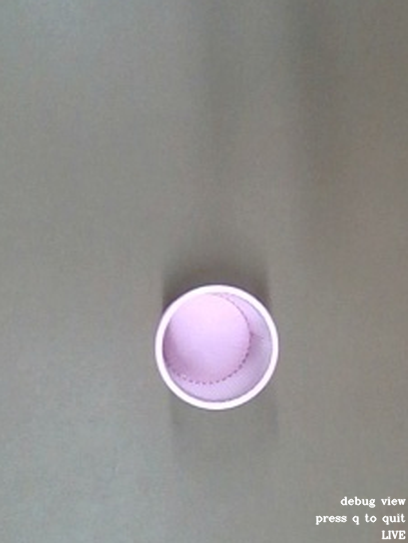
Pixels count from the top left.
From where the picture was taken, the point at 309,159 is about 616 mm away.
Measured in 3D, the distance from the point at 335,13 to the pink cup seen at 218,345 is 312 mm.
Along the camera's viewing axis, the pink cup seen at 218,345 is 597 mm out.
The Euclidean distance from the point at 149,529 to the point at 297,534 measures 130 mm.
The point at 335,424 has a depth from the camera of 612 mm.
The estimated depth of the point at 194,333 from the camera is 595 mm.
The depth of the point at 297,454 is 609 mm.
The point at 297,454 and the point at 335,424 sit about 42 mm from each other.
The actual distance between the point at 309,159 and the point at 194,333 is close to 183 mm.
